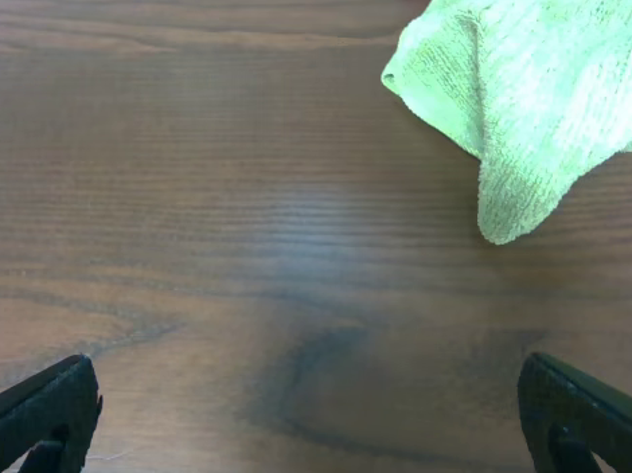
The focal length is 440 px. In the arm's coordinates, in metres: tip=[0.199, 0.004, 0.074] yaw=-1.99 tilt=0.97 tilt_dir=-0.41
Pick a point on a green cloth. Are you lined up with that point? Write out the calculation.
Green cloth: pixel (561, 77)
Where the gripper would land if it went straight down: (305, 435)
Gap right in the picture ≈ 0.111 m
Gap up in the picture ≈ 0.133 m
Picture right, in the arm's axes = (cos(yaw), sin(yaw)) = (cos(-1.99), sin(-1.99)) = (-0.407, -0.913)
Picture up, in the arm's axes = (-sin(yaw), cos(yaw)) = (0.913, -0.407)
Move = gap right · picture right + gap up · picture up = 0.111 · (-0.407, -0.913) + 0.133 · (0.913, -0.407) = (0.076, -0.155) m
Target = tip + move = (0.199, 0.004) + (0.076, -0.155) = (0.275, -0.151) m
Distance to move = √(0.076² + (-0.155)²) = 0.173 m
Lined up (within 0.02 m)? 0.173 ≥ 0.02, so no
